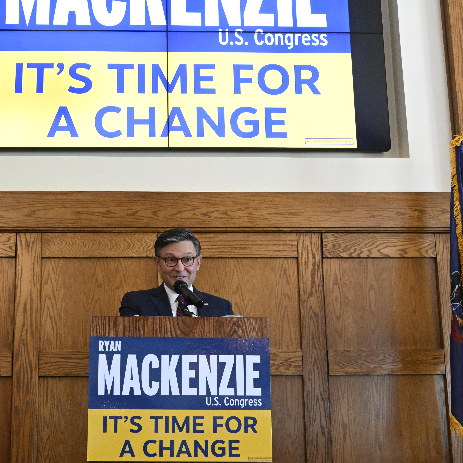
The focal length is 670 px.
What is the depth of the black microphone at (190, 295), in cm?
223.8
